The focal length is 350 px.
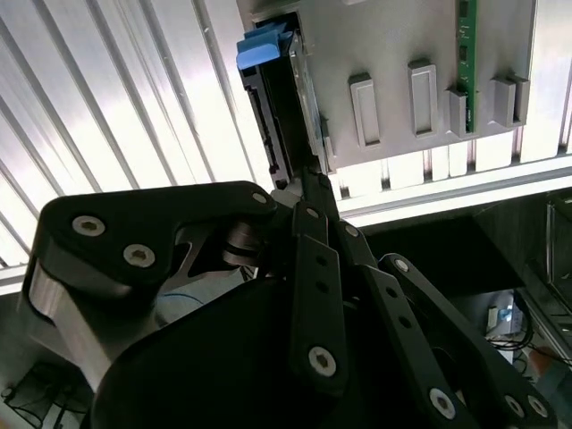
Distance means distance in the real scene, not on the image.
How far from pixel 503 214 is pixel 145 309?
1486 mm

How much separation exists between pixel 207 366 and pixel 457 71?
0.964ft

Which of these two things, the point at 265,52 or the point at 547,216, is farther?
the point at 547,216

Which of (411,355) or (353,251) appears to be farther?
(353,251)

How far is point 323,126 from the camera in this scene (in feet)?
0.97

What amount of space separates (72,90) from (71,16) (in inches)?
2.30

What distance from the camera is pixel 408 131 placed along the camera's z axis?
30.3 centimetres

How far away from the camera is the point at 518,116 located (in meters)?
0.27

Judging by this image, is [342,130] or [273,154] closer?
[273,154]

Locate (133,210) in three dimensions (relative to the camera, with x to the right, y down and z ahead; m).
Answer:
(-0.036, -0.001, 0.084)

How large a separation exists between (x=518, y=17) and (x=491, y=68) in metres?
0.04

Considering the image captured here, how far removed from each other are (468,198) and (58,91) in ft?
1.28

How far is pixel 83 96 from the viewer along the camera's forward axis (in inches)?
12.00

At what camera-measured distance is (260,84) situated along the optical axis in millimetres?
145

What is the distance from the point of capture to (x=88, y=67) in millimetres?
292

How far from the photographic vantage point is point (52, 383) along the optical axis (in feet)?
5.99

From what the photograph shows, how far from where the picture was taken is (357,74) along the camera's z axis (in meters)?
0.28

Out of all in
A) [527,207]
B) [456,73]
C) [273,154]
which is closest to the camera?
[273,154]

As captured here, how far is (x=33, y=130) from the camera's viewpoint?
32.2 centimetres

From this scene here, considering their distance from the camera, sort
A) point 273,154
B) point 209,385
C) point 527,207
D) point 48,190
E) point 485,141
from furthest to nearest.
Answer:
point 527,207 → point 48,190 → point 485,141 → point 273,154 → point 209,385

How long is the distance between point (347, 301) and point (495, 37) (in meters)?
0.27

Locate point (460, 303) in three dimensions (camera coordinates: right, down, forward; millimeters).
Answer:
(524, 271, 1049)

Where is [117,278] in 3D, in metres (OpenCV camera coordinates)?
(-0.032, 0.013, 0.067)
